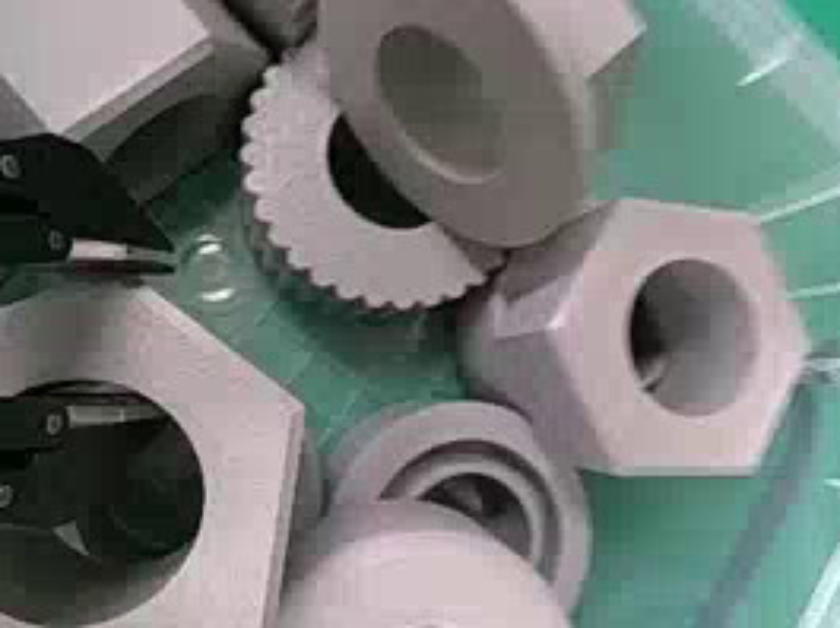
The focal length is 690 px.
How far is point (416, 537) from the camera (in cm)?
18.6
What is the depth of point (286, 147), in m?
0.233
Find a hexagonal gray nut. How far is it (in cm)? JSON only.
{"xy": [45, 626], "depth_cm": 14.2}
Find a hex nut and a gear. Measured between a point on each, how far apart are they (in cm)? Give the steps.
Hex nut: at (71, 61), depth ~ 18.1 cm
Gear: at (372, 255), depth ~ 23.9 cm
Difference across the image ~ 8.7 cm
Depth difference = 23.9 - 18.1 = 5.8 cm
Distance = sqrt(difference across the image**2 + depth difference**2) = sqrt(8.7**2 + 5.8**2) = 10.5 cm
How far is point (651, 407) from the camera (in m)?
0.210
